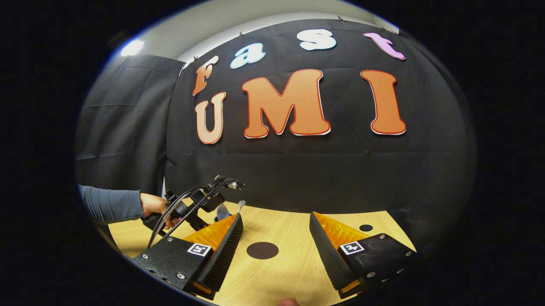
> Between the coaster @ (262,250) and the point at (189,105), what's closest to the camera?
From the camera's viewpoint, the closer of the coaster @ (262,250) and the point at (189,105) is the coaster @ (262,250).
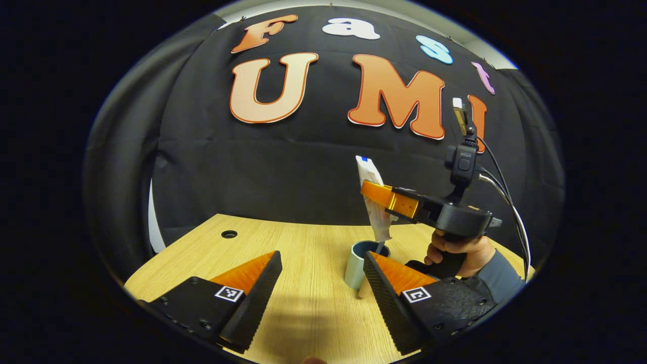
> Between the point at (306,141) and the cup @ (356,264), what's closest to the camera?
From the camera's viewpoint, the closer of the point at (306,141) and the cup @ (356,264) is the cup @ (356,264).
